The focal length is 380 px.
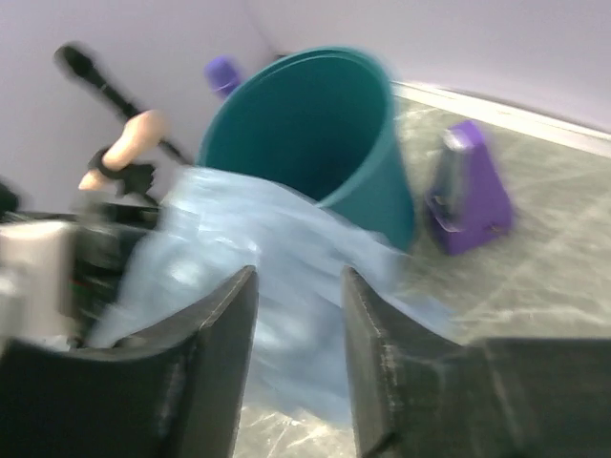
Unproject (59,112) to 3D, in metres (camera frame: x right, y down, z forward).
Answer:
(-0.491, -0.223, 0.719)

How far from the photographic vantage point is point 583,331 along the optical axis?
0.451 meters

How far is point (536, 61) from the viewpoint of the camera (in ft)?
1.766

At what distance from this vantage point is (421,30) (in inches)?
24.75

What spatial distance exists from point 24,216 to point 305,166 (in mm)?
428

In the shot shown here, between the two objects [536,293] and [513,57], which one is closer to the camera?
[536,293]

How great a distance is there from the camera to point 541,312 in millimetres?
478

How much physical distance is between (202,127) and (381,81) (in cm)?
65.1

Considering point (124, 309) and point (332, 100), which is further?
point (332, 100)

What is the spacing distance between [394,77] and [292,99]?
349 millimetres

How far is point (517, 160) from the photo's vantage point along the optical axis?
22.92 inches

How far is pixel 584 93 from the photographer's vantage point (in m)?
0.530

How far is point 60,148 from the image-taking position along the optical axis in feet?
2.446

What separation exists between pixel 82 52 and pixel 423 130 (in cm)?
57.5

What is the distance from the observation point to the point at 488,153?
1.359 feet

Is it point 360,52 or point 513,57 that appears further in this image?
point 513,57

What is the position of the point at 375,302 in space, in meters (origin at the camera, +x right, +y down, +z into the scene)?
(0.017, 0.021, 0.102)

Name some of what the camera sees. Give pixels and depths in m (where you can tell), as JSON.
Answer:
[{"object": "purple block", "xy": [473, 186], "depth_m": 0.448}, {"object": "bin", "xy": [314, 134], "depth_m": 0.578}, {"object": "bag", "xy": [267, 248]}]
